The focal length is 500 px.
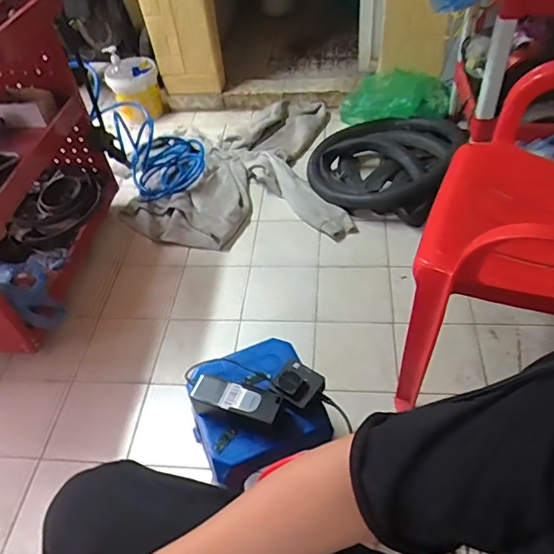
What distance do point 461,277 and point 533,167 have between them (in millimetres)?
362

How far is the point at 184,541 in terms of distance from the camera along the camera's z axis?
417 millimetres

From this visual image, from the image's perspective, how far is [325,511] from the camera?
16.22 inches

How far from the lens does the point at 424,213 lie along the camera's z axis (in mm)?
1566

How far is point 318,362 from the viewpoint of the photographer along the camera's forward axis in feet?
4.17

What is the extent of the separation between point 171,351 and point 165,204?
1.968 ft

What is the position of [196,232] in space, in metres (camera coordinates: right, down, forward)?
(-0.259, -0.143, 1.617)

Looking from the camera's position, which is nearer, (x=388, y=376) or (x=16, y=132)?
(x=388, y=376)

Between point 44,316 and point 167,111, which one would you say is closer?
point 44,316

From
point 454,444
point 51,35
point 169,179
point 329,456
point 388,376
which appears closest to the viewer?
point 454,444

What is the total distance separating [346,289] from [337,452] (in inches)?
41.27

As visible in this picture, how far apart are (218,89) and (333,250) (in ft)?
3.52

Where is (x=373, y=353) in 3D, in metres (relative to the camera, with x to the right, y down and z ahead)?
(0.247, 0.196, 1.275)

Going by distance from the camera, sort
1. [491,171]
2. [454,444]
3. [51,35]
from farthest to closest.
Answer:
[51,35]
[491,171]
[454,444]

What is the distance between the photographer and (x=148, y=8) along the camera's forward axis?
1954 millimetres

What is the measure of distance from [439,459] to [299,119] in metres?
1.91

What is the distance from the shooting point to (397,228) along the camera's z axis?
159.3cm

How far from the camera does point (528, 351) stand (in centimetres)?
121.3

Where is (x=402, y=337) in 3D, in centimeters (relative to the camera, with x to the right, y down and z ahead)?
(32.7, 15.7, 130.2)

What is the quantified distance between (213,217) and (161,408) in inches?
25.54

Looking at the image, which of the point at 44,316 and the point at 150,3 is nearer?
the point at 44,316

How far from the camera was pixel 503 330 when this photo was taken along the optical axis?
1.30 metres

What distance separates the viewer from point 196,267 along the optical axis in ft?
4.99
